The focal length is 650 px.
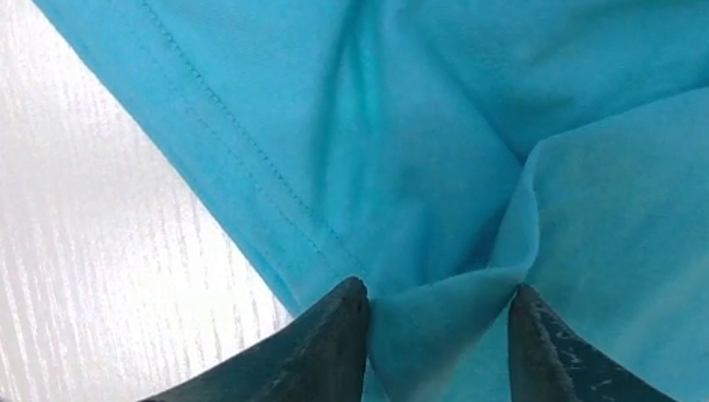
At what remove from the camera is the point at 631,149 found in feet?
0.492

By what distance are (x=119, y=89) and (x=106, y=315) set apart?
6.2 cm

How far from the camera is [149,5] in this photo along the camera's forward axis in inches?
6.44

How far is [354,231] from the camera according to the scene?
0.565ft

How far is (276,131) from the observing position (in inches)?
6.58

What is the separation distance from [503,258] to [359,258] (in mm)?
38

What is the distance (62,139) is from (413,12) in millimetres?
94

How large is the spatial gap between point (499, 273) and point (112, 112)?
104 mm

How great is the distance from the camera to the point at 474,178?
0.163 m

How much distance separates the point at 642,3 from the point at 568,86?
0.027 metres

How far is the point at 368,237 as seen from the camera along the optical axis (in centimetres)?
17.1

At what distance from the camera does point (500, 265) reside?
160mm

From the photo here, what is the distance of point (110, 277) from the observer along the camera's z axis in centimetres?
18.6

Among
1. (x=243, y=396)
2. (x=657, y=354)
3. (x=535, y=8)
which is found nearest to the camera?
(x=243, y=396)

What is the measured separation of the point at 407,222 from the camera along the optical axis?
16.7cm

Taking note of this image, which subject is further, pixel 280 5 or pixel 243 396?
pixel 280 5

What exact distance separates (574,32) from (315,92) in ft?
0.213

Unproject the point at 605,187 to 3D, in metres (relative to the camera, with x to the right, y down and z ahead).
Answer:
(0.062, -0.003, 0.154)

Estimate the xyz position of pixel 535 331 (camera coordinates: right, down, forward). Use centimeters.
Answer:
(3.0, 2.2, 10.5)

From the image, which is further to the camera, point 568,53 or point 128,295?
point 128,295

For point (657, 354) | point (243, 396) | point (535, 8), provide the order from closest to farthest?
point (243, 396)
point (535, 8)
point (657, 354)

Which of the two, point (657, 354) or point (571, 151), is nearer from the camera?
point (571, 151)

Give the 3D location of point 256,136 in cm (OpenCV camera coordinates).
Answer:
(-2.3, -1.6, 16.8)
